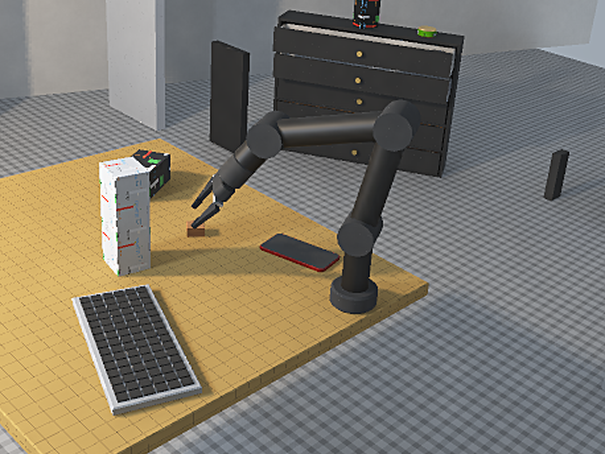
Question: Tell which is farther away: the keyboard at pixel column 134, row 349 or the phone at pixel column 300, row 252.
Answer: phone

Question: In this picture, how far from the camera is the box at pixel column 126, row 215? (Unit: metres) Number only.
Answer: 1.48

Question: depth of the surface at column 75, row 301
(Unit: metres) Number only.
Answer: 1.43

Question: Find the distance between the box at pixel column 126, row 215 and the surface at column 350, row 231. (Unit: metres) Number only.
Answer: 0.40

Question: Of the surface at column 164, row 368 and the surface at column 337, row 263, which lies nearer to the camera?
Answer: surface at column 164, row 368

Question: I want to know how far the surface at column 171, row 251 is from the camera. (Unit: metres) Number only.
Answer: 1.62

Question: Compute the depth of the surface at column 108, row 353 in camera coordinates. (Unit: metres) Number only.
Answer: 1.30

Question: Estimate the true distance between the keyboard at pixel column 134, row 349 and the phone at pixel column 300, row 252. (Unit: metres) Number only.
Answer: 0.42

